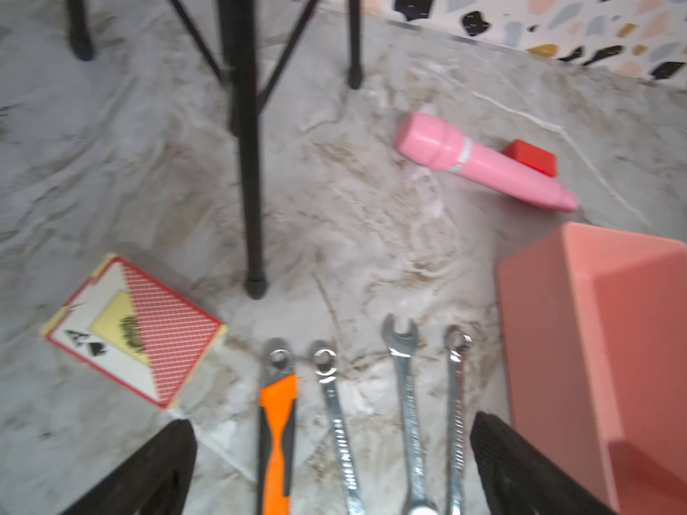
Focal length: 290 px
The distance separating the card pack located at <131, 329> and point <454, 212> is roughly 311 millimeters.
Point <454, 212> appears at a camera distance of 324 millimeters.
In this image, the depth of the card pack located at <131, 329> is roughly 190 millimeters.
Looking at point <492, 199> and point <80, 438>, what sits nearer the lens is point <80, 438>.
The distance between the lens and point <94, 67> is 251 millimeters.
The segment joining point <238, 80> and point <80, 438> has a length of 232 millimeters.
